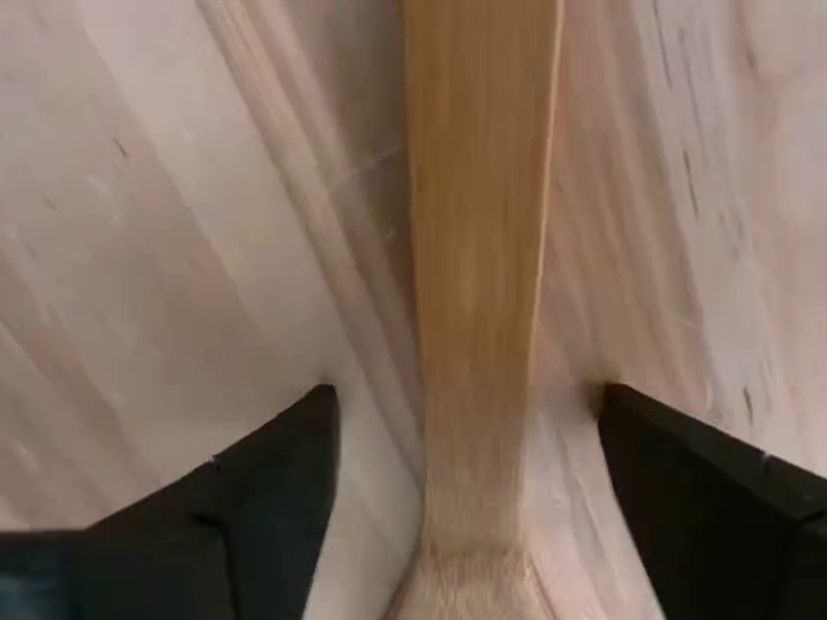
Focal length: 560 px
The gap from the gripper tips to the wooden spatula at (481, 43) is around 6.5 cm.
